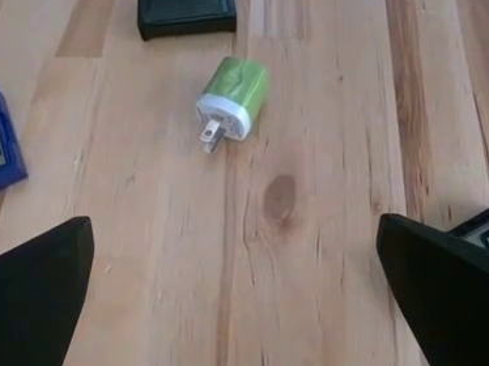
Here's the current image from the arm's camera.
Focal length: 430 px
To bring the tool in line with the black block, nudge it left.
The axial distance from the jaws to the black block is 187 millimetres.
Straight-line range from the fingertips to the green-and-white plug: 122 millimetres.
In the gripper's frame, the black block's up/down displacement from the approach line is 51 millimetres up.
